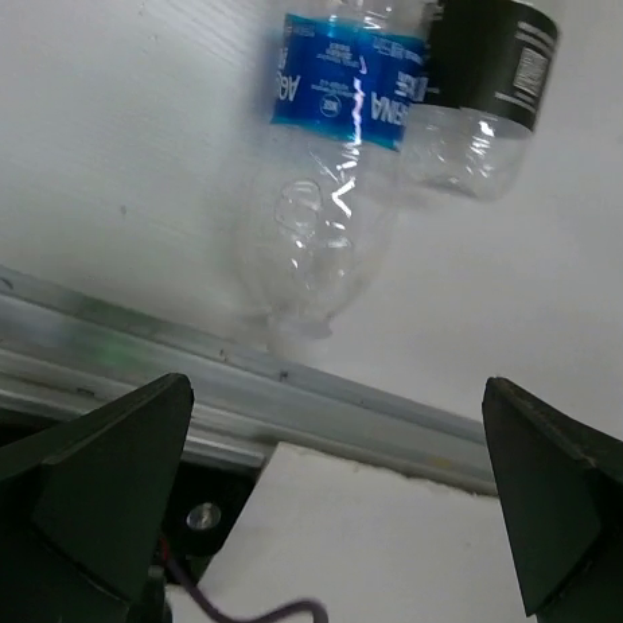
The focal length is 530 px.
Direction to move the gripper sideways, away from the black label: left.
the location of the white QR code at column 532, row 63 relative to the black label at column 493, row 47, in camera left/right, up/down, forward/back: 0.017 m right, 0.004 m down and 0.005 m forward
